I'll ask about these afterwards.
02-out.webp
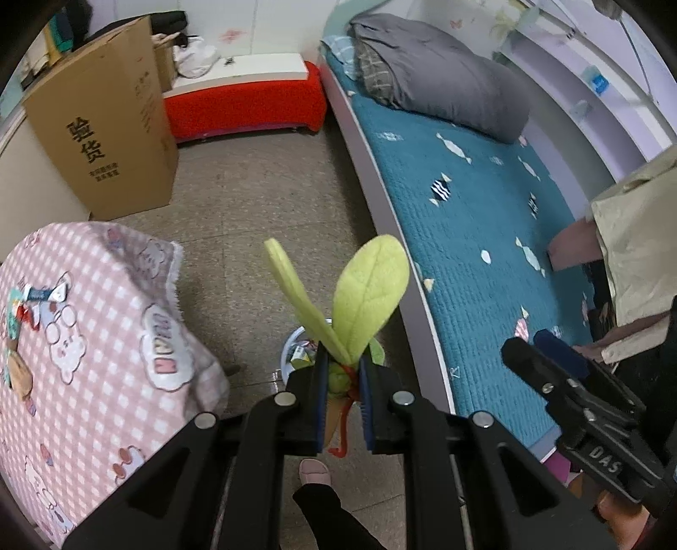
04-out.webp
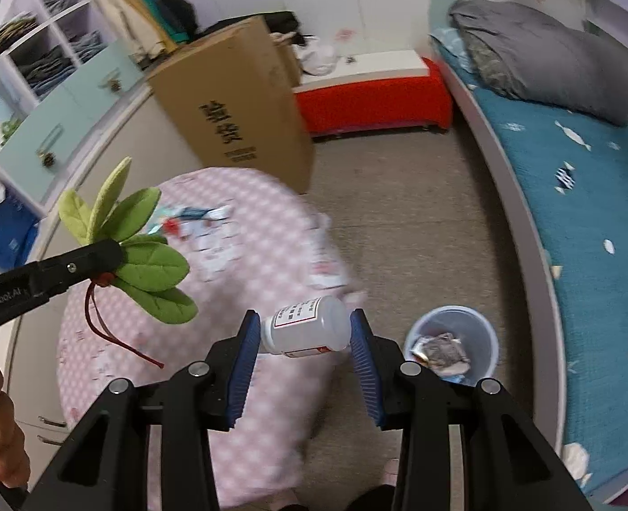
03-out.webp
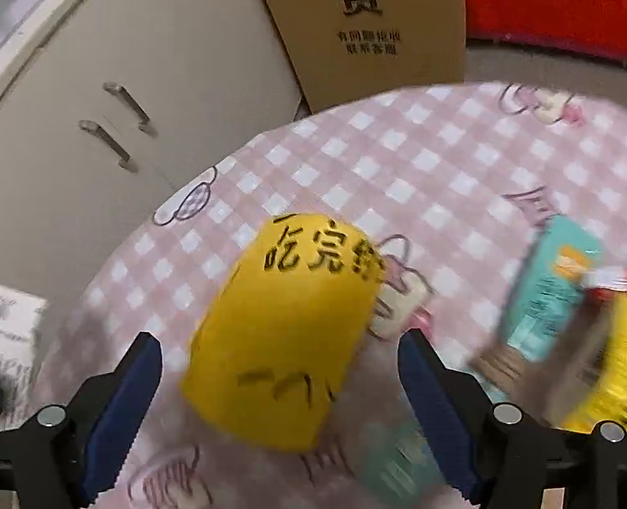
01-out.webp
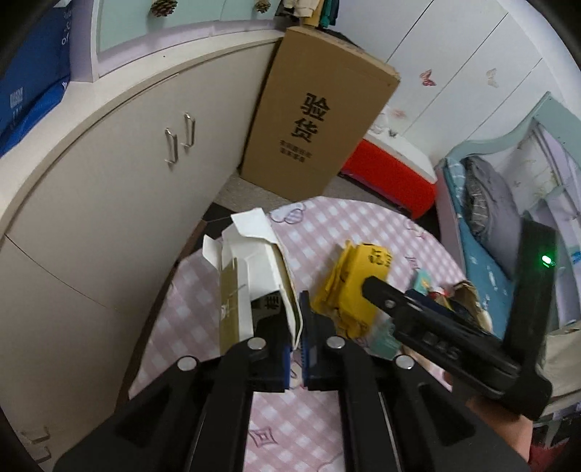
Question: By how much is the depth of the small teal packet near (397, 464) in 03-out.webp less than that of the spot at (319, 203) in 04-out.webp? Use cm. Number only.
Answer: 112.1

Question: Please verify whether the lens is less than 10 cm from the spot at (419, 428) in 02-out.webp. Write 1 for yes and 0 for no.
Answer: 1

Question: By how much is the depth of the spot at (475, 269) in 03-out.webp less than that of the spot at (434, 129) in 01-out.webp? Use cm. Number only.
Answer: 102.0

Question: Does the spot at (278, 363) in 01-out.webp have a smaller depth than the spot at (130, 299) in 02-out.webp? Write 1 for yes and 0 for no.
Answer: 1

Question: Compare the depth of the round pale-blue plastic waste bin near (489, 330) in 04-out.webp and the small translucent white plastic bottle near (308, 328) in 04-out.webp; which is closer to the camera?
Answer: small translucent white plastic bottle

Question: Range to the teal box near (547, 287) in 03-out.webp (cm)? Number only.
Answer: 14.7

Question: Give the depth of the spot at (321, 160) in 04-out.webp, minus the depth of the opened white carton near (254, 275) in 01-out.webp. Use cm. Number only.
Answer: 131.2

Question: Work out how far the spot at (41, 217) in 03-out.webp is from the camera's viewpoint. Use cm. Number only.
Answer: 40.2

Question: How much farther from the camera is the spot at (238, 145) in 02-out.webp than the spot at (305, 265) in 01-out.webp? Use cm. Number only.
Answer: 89.9

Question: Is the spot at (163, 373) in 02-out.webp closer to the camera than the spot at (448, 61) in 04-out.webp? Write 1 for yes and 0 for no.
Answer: 1

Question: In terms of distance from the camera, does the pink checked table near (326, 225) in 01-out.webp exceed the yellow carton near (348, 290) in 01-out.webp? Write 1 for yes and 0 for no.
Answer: 1

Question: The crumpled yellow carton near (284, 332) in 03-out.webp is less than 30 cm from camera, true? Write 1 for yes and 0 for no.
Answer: 1

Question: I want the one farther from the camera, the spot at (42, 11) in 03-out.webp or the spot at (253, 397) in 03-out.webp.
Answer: spot at (42, 11) in 03-out.webp

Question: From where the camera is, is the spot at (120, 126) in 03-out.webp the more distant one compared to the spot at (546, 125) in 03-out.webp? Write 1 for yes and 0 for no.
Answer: 1

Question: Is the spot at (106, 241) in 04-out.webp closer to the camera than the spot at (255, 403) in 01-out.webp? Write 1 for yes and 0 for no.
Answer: 1

